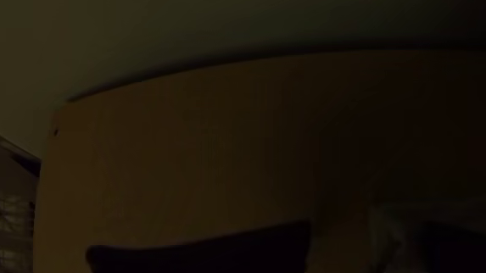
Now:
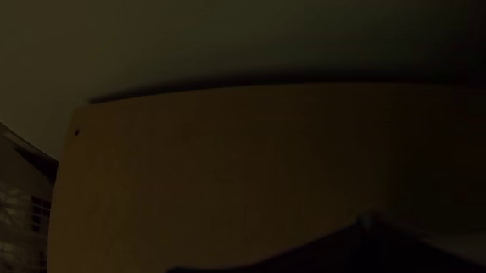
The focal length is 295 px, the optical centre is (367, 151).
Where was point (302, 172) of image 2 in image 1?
[255, 154]
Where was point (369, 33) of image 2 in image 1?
out of view
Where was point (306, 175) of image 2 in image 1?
[259, 156]
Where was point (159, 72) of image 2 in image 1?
[125, 64]
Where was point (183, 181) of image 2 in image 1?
[144, 171]
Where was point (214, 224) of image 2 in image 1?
[171, 214]
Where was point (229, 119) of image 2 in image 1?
[186, 103]
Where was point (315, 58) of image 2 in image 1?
[273, 32]
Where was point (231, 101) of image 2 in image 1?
[189, 85]
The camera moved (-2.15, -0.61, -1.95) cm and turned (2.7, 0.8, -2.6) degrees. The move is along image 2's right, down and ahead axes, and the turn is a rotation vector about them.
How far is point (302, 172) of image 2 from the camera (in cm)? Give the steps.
In image 1: (255, 154)
Lens distortion: too large to triangulate
Depth ≈ 15.4 cm
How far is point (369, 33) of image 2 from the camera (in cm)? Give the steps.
In image 1: out of view, so can't triangulate
Depth ≈ 16.3 cm
